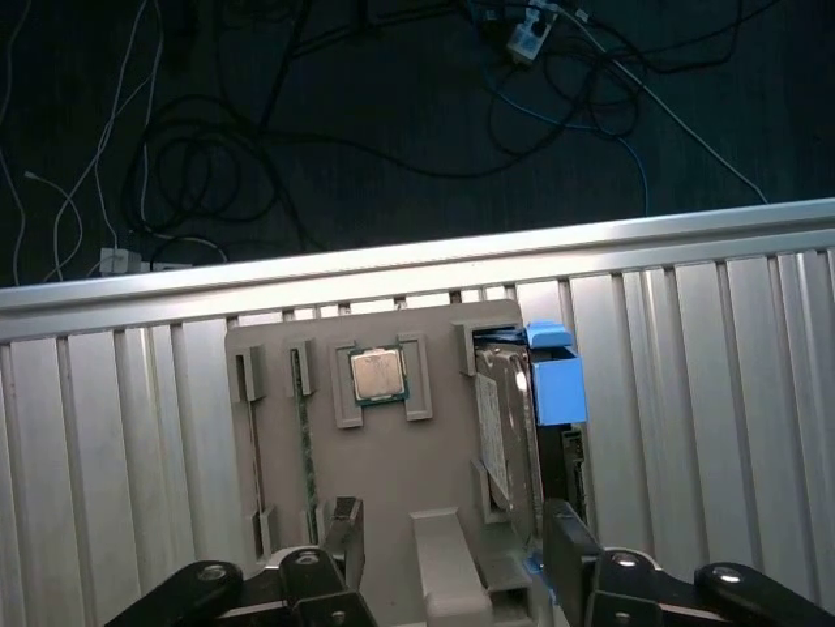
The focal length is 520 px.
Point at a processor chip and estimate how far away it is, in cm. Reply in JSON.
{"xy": [379, 371], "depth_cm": 34.8}
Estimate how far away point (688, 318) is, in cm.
37.7
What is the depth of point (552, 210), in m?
1.220
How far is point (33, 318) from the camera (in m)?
0.360
